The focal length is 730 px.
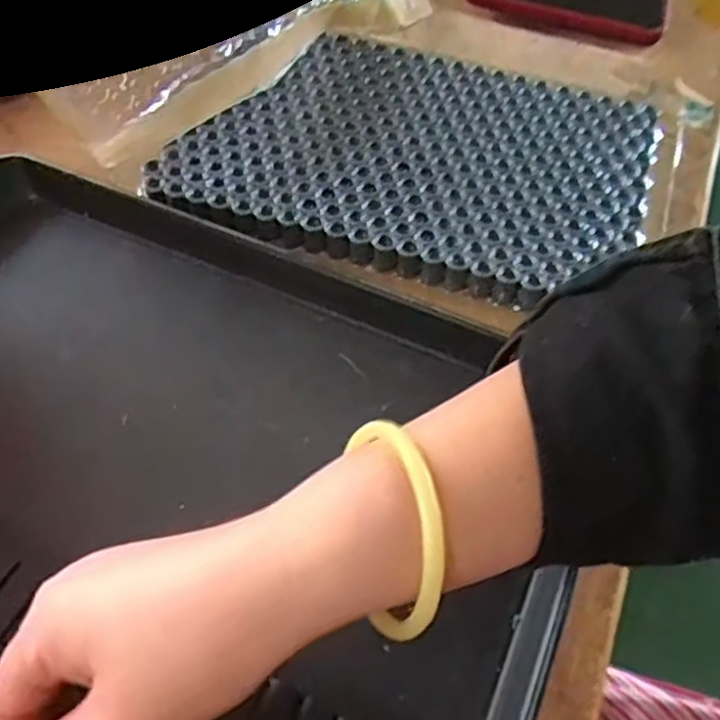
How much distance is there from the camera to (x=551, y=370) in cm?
23.9

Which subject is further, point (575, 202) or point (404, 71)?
point (404, 71)

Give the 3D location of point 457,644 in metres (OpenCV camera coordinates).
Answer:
(0.043, 0.125, 0.322)

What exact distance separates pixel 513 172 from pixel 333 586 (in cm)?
31.5

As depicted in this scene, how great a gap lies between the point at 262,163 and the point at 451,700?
1.032 ft

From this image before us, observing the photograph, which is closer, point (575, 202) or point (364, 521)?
point (364, 521)

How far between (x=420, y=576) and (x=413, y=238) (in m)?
0.24

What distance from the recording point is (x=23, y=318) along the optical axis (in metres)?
0.41

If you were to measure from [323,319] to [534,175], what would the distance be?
0.16 m

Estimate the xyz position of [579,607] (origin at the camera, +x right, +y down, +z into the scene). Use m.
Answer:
(0.105, 0.118, 0.349)

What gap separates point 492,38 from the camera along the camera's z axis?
1.893ft

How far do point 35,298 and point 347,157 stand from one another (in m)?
0.20

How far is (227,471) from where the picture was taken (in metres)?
0.36

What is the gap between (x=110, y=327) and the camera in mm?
410

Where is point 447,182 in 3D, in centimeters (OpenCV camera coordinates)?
(5.3, -10.7, 44.3)

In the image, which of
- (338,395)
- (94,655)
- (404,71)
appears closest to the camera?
(94,655)

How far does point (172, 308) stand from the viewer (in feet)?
1.36

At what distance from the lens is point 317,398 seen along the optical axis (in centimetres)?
38.5

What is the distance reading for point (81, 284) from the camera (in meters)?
0.43

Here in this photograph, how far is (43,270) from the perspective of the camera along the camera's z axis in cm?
43.1

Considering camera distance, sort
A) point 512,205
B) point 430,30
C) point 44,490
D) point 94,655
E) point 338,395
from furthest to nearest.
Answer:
1. point 430,30
2. point 512,205
3. point 338,395
4. point 44,490
5. point 94,655

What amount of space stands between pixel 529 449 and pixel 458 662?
13.6 cm

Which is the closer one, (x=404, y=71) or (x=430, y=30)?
(x=404, y=71)
